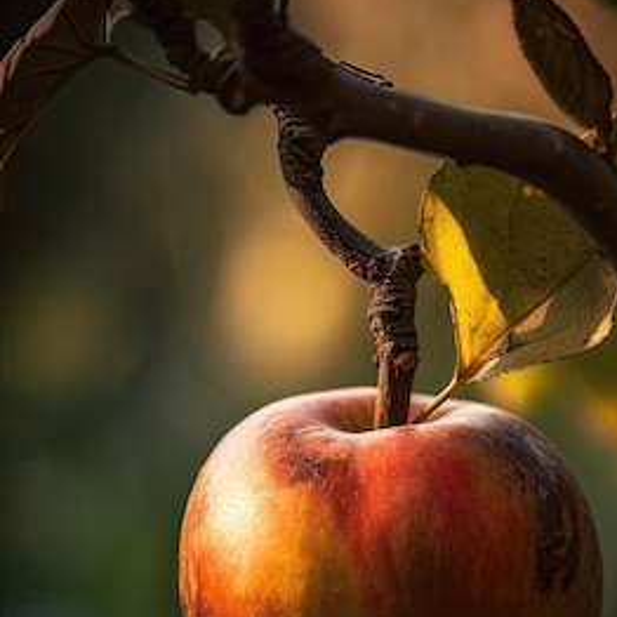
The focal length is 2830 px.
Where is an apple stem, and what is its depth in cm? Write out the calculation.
Position in the image: (361, 260)
Opposite edges: (286, 109), (408, 415)
Span in pixels = sqrt((408 - 286)^2 + (415 - 109)^2) = 329 px
True span: about 6.0 cm
Distance from the camera = focal length * true span / span in pixels = 2830 * 6.0 / 329 = 51.6 cm
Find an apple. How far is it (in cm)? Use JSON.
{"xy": [387, 587], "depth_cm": 51.8}
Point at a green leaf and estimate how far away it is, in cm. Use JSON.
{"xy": [535, 250], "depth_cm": 52.4}
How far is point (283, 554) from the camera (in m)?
0.522
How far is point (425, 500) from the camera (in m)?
0.521
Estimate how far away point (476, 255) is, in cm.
52.7
